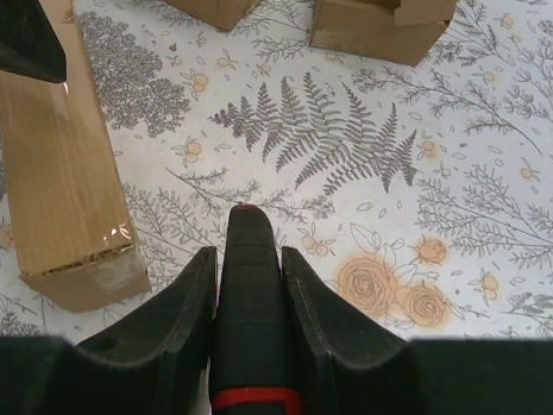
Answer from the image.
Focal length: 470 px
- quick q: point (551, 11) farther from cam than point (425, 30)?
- Yes
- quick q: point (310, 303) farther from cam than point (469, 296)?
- No
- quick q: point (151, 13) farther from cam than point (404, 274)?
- Yes
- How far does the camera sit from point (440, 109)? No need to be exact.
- About 376 mm
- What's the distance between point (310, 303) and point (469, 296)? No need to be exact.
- About 260 mm
